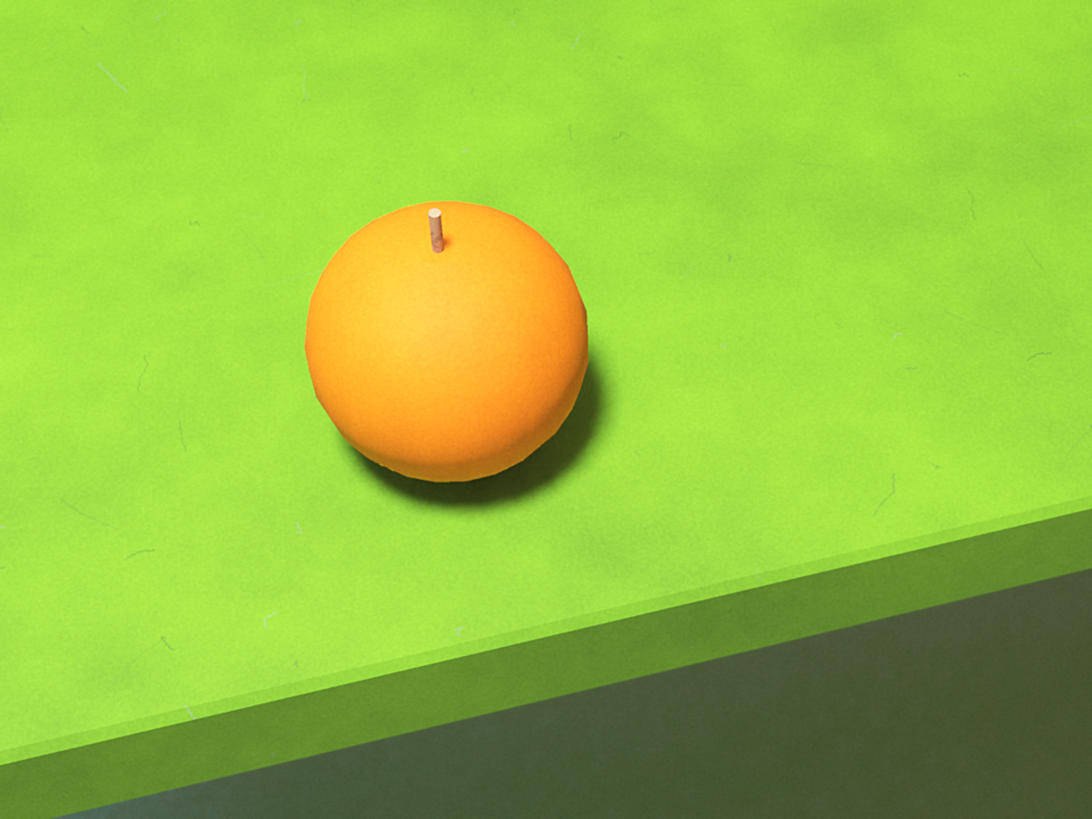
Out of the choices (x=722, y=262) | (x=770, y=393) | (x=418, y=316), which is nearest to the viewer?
(x=418, y=316)

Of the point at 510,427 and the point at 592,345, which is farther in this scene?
the point at 592,345

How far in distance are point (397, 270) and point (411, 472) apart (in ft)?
0.144

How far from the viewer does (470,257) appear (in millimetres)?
339

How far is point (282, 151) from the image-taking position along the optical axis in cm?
44.4

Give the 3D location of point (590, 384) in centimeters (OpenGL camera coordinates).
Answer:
(1.0, 0.6, -39.0)

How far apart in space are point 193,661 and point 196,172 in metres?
0.149

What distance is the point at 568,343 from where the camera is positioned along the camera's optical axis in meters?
0.346

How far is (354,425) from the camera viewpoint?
346 mm

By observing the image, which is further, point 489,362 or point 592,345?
point 592,345

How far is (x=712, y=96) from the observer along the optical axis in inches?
17.87

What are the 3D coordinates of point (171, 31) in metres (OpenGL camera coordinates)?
(-0.107, 0.108, -0.477)

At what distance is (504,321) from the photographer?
0.335 meters

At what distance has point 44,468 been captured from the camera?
0.379 meters

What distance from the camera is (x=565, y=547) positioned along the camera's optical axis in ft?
1.186

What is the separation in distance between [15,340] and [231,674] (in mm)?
113

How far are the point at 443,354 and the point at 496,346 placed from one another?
11 millimetres

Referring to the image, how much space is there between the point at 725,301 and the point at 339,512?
108mm

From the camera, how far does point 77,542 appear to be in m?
0.365

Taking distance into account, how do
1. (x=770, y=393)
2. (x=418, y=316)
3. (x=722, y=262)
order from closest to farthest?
1. (x=418, y=316)
2. (x=770, y=393)
3. (x=722, y=262)

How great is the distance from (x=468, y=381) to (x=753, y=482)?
75 millimetres

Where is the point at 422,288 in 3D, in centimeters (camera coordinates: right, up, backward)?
(-2.5, 2.4, -33.5)
